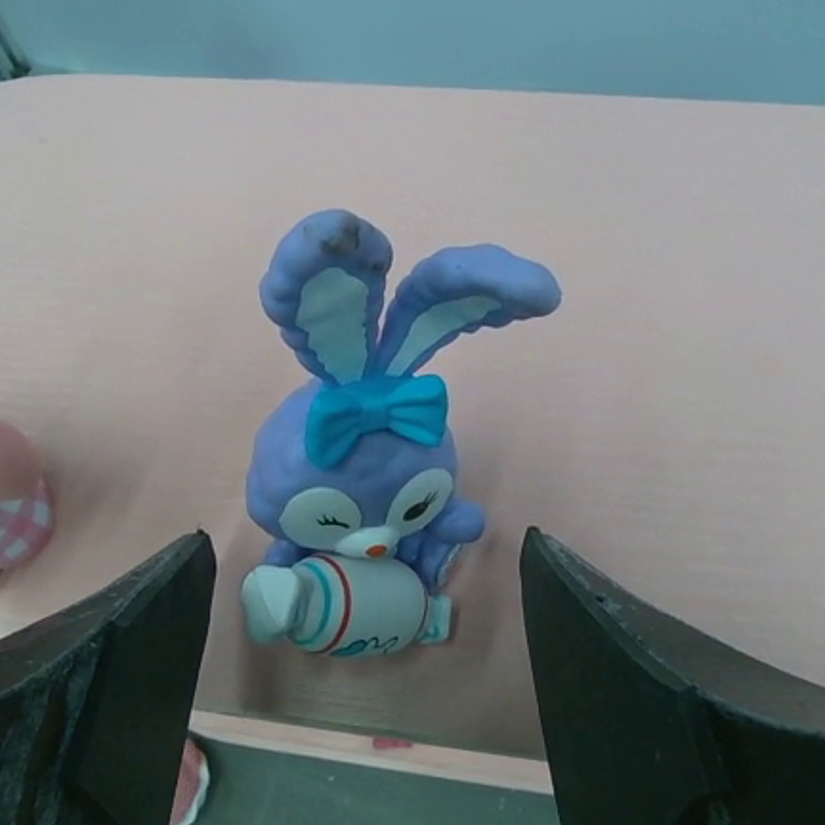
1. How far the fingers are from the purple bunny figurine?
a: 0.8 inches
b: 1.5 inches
b
